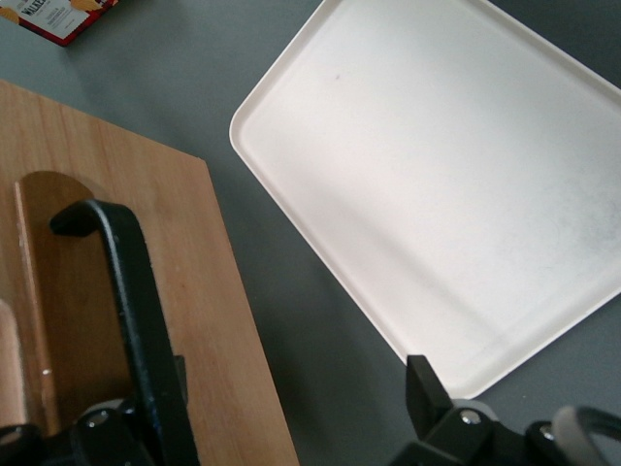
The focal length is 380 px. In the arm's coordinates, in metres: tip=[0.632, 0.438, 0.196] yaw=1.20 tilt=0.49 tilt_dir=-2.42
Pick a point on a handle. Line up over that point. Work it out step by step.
Handle: pixel (137, 319)
Going straight down, the gripper lands at: (404, 308)
Error right in the image ≈ -0.025 m
Error up in the image ≈ 0.023 m, after correcting for the viewing angle (in raw pixels, the point is below the landing spot)
Image right, in the arm's axes = (cos(yaw), sin(yaw)) = (cos(1.20), sin(1.20)) = (0.362, 0.932)
Image up, in the arm's axes = (-sin(yaw), cos(yaw)) = (-0.932, 0.362)
Move = error right * image right + error up * image up = -0.025 * (0.362, 0.932) + 0.023 * (-0.932, 0.362) = (-0.030, -0.015) m
Goal = tip + move = (0.632, 0.438) + (-0.030, -0.015) = (0.602, 0.423) m
Length of the move = sqrt((-0.030)^2 + (-0.015)^2) = 0.034 m
Lined up already (within 0.02 m)? 0.034 >= 0.02, so no
